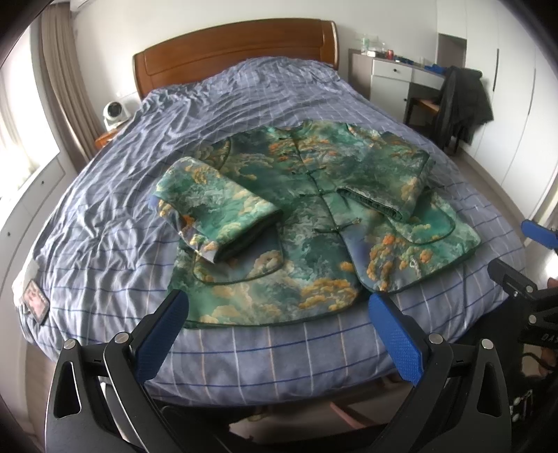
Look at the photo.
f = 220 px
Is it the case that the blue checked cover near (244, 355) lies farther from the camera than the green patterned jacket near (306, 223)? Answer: no
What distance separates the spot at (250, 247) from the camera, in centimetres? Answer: 32.1 cm from the camera.
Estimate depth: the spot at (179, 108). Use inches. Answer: The depth is 42.9 in.
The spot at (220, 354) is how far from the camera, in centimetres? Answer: Depth: 25.3 cm.
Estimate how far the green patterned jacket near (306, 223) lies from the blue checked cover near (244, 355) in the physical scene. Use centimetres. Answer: About 22.0 cm.
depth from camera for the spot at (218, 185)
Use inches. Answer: Roughly 16.1 in.
